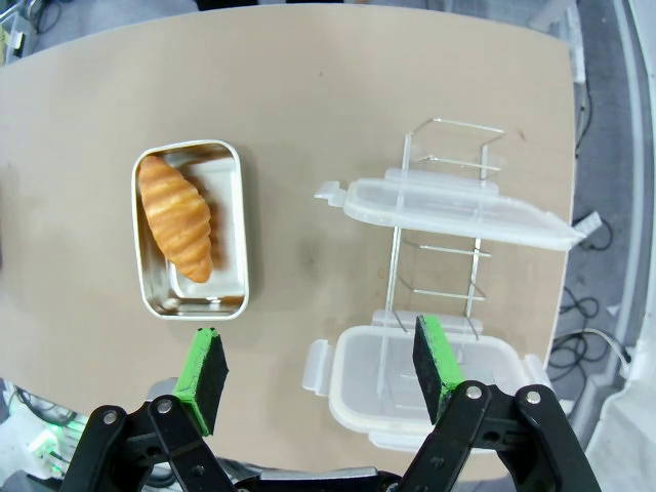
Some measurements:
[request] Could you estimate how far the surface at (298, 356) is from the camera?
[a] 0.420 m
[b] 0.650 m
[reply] a
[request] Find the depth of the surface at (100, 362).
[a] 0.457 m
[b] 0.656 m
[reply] a
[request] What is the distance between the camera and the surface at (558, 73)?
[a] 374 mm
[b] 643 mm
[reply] a
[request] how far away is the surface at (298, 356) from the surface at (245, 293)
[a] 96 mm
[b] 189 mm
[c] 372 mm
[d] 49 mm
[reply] a
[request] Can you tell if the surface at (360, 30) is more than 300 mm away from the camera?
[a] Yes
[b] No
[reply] a
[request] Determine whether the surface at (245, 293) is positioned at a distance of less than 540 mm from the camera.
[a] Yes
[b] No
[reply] a
